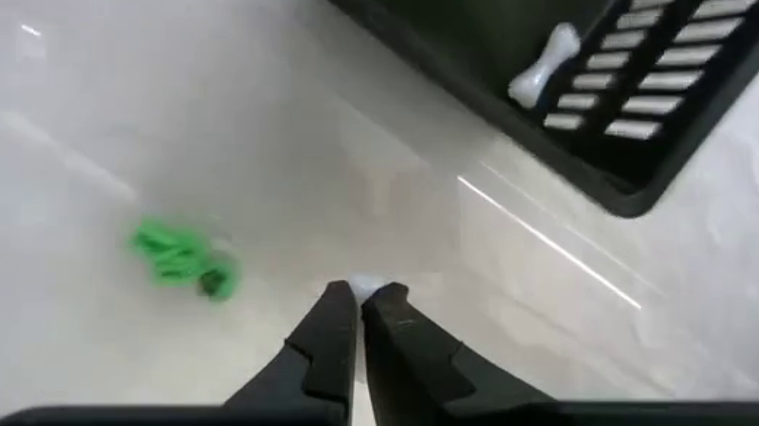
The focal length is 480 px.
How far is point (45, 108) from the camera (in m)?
0.14
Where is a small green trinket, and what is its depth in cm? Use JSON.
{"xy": [183, 256], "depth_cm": 14.1}
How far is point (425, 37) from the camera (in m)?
0.14
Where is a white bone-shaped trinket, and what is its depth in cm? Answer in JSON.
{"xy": [542, 70], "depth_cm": 14.2}
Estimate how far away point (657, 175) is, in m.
0.10
